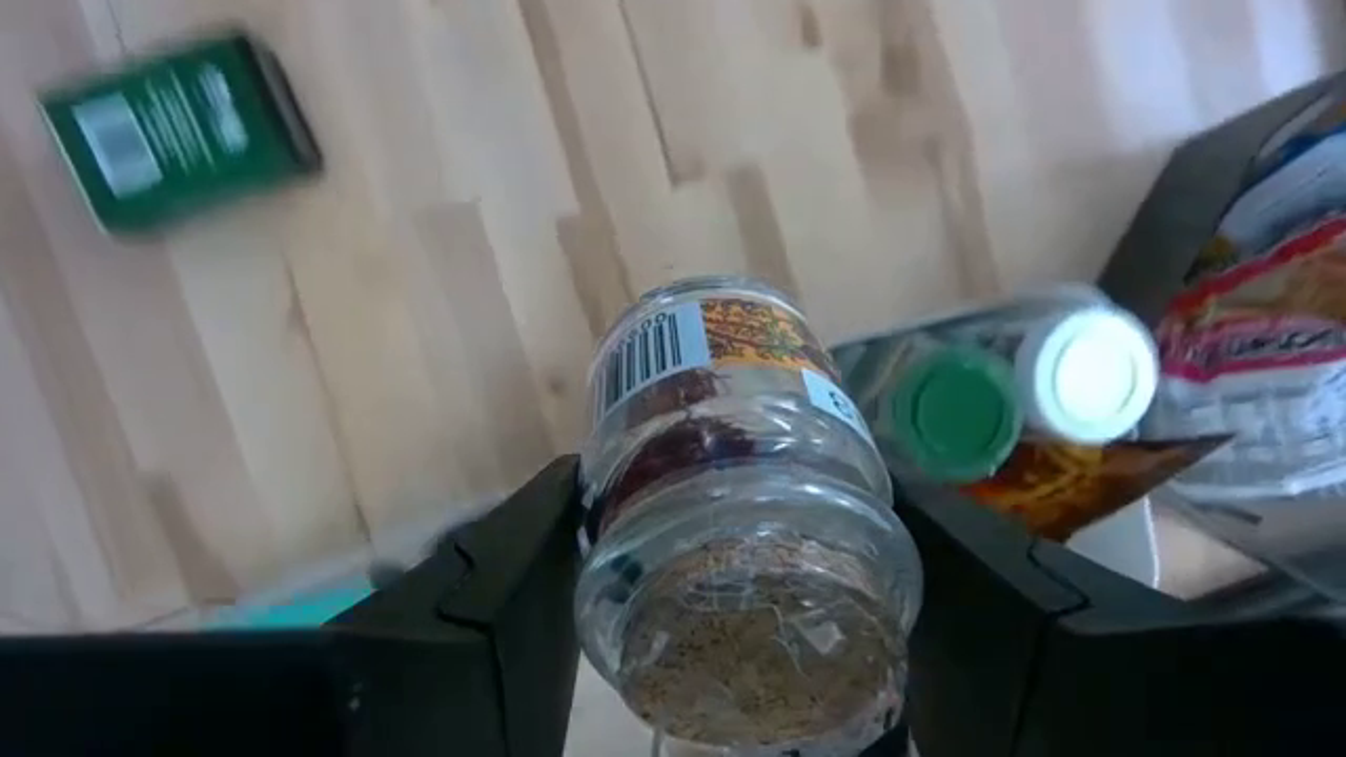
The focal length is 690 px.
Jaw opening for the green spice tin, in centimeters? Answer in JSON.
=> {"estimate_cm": 5.9}
